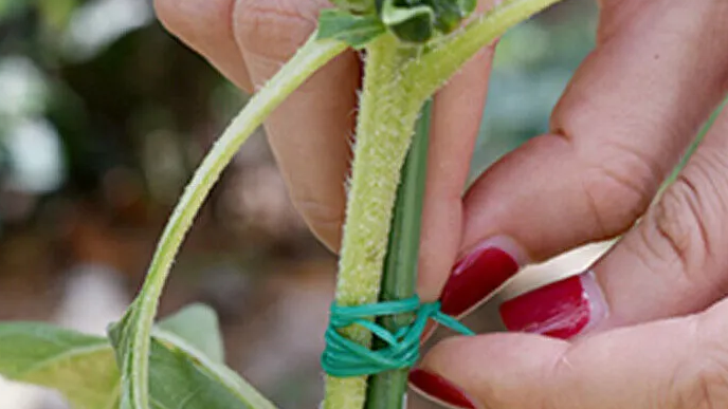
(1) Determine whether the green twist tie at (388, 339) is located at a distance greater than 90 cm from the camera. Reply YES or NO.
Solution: NO
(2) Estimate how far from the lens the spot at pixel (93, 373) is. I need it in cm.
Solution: 44.5 cm
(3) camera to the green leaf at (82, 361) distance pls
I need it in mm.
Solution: 441 mm
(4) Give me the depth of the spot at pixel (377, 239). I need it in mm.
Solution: 387 mm
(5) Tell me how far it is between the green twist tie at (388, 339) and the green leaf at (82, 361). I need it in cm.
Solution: 8.0 cm
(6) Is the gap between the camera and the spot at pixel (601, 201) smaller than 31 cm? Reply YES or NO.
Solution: NO
